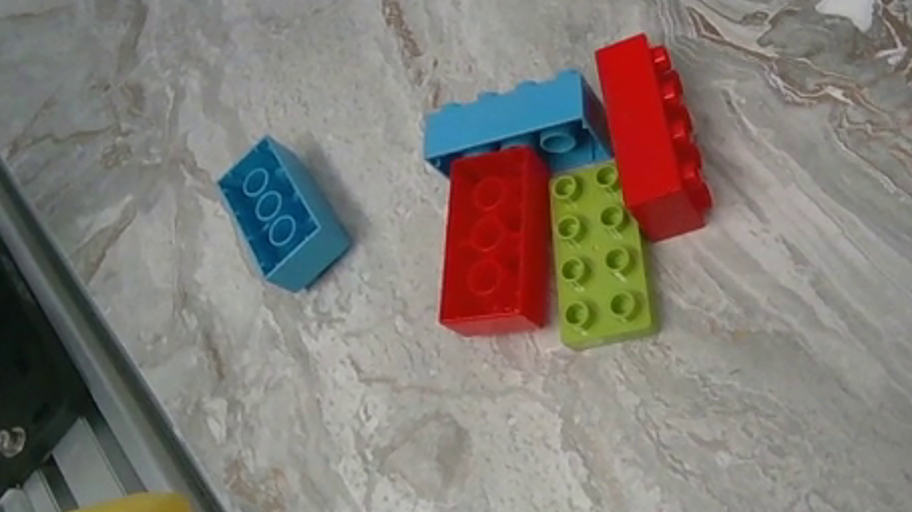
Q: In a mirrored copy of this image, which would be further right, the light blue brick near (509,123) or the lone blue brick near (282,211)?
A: the lone blue brick
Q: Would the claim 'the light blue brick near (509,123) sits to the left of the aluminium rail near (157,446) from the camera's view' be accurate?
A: no
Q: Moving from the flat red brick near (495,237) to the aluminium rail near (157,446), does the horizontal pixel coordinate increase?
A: no
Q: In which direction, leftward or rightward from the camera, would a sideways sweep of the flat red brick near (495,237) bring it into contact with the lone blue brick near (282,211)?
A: leftward
